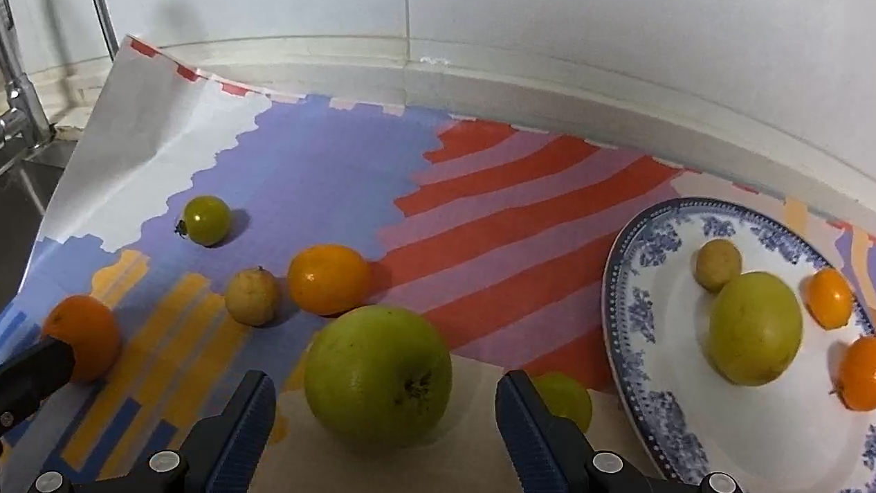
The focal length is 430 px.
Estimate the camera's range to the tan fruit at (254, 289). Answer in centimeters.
17.5 cm.

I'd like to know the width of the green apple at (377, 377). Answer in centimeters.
4.8 cm.

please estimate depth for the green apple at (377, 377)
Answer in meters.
0.122 m.

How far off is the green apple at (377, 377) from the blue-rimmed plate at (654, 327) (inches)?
5.1 in.

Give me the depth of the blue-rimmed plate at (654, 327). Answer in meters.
0.162 m.

